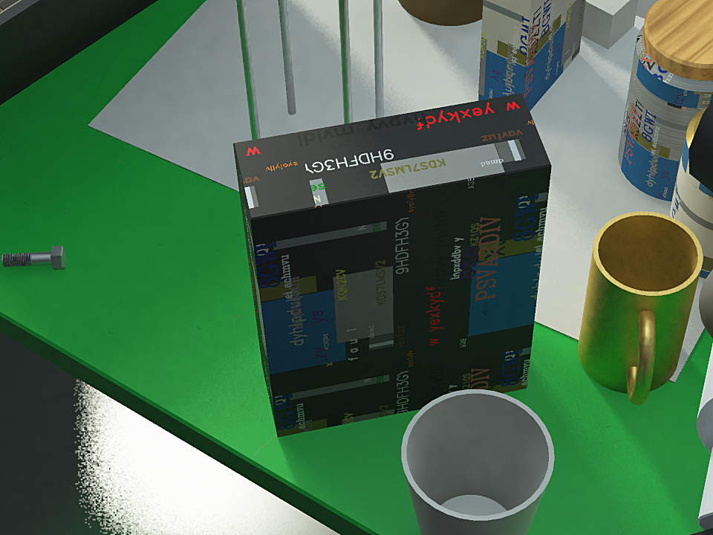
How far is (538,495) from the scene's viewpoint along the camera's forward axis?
830mm

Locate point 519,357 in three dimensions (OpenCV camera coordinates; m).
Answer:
(0.104, 0.057, 0.960)

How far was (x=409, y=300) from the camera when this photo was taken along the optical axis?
888mm

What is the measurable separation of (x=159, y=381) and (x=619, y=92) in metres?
0.422

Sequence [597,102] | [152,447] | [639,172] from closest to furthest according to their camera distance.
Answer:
[639,172] < [597,102] < [152,447]

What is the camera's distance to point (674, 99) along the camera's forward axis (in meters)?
1.003

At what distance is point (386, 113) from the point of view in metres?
1.148

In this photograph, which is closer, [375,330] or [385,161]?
[385,161]

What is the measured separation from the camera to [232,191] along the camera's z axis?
3.627ft

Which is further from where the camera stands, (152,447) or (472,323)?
(152,447)

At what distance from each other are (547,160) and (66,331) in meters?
0.381

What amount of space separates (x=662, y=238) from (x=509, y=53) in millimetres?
213

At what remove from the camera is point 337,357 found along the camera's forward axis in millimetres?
917

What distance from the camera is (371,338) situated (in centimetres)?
90.9

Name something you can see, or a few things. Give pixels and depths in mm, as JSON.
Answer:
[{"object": "cup", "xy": [476, 464], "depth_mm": 917}, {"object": "box", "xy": [394, 258], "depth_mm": 854}]

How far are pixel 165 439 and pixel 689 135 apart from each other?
101.2 cm

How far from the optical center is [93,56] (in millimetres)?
1199

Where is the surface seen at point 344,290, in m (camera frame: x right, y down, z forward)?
(-0.007, 0.013, 0.867)
